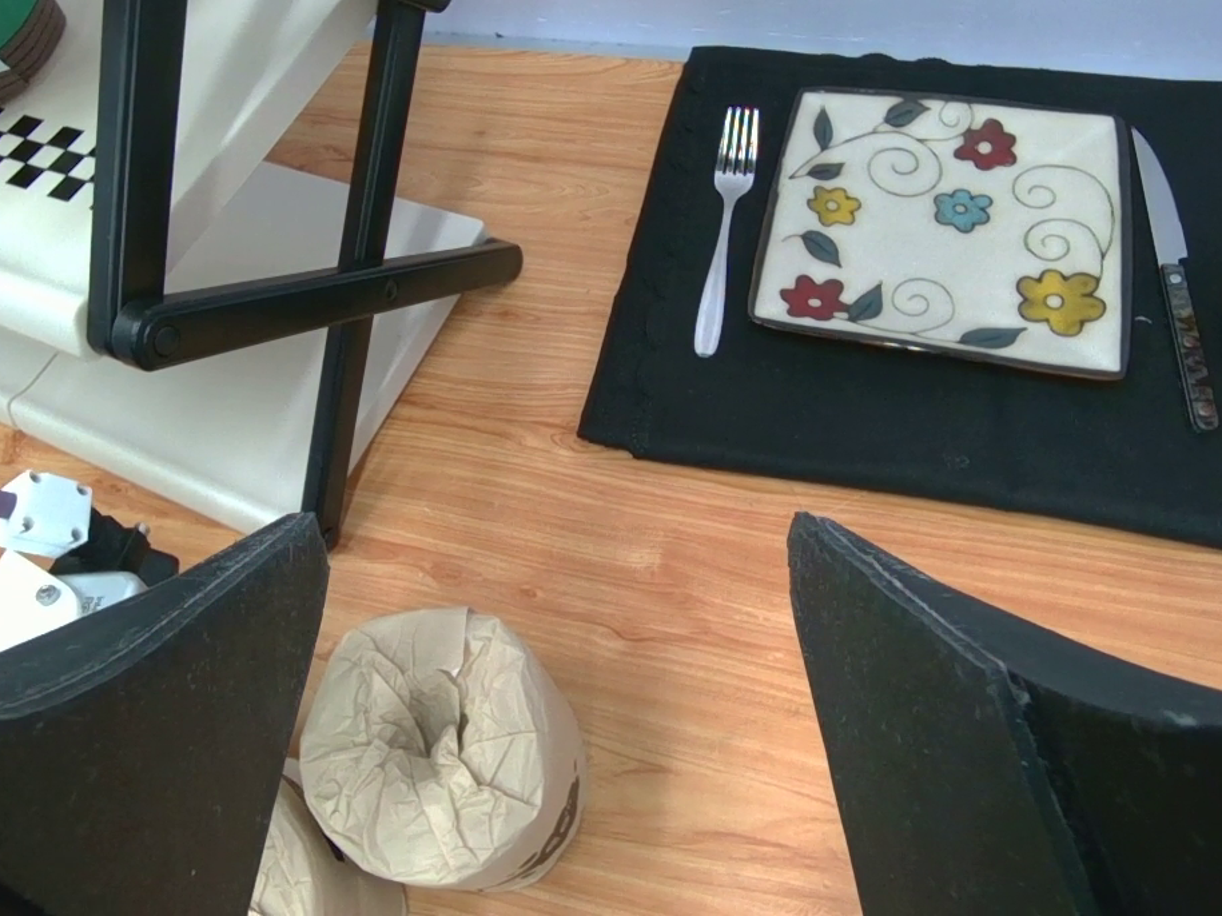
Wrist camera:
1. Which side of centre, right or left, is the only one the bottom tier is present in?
left
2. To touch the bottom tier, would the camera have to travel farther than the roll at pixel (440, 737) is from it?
yes
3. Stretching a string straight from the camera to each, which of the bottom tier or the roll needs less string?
the roll
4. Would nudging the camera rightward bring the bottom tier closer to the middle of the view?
no
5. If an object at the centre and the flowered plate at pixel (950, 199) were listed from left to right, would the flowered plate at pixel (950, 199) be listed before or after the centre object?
after
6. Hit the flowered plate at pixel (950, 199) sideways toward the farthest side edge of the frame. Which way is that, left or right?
left
